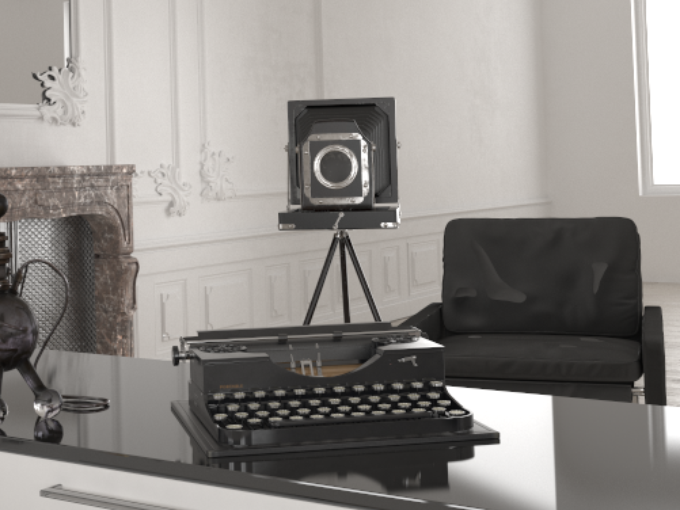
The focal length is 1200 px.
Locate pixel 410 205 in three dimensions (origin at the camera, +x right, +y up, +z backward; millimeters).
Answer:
(556, 399, -9679)

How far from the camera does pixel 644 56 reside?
39.3 ft

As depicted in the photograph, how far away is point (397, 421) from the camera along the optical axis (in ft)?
4.92

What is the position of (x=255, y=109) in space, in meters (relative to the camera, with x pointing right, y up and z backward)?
(-0.54, 0.94, -7.69)

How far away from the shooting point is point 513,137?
11.6 meters

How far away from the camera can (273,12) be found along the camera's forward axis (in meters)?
7.86

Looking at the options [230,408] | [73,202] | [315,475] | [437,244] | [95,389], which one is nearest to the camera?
[315,475]

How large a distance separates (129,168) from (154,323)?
4.12ft

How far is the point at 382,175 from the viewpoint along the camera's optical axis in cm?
555

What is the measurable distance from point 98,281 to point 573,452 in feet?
15.3

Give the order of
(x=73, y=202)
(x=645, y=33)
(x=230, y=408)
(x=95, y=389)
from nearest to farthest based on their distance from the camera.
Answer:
(x=230, y=408), (x=95, y=389), (x=73, y=202), (x=645, y=33)

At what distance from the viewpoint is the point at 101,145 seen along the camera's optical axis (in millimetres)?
6358

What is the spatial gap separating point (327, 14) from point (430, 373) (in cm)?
711

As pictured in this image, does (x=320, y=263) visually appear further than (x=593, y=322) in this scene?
Yes

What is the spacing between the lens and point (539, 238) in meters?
5.28

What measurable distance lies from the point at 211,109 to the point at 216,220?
681 millimetres

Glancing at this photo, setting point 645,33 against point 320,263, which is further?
point 645,33

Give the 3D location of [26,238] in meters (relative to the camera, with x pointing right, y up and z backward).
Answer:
(-1.56, 0.08, -5.90)

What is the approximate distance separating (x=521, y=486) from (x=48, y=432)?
0.62 metres

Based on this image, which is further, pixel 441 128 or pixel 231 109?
pixel 441 128

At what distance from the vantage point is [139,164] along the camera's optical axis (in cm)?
665

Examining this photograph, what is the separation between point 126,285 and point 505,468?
463 centimetres

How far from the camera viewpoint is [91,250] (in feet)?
19.3
